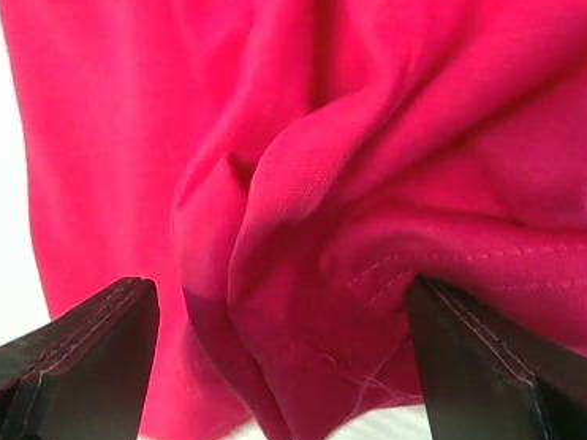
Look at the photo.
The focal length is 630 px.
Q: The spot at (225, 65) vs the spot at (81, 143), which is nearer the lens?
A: spot at (225, 65)
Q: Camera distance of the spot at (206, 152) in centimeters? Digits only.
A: 13.9
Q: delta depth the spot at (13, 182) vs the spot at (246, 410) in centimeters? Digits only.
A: 4.6
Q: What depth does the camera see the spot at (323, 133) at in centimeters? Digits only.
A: 12.6
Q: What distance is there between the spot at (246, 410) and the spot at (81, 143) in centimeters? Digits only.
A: 8.3
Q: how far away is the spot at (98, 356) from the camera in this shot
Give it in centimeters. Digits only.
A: 10.5
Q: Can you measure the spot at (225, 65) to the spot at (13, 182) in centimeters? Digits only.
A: 11.0
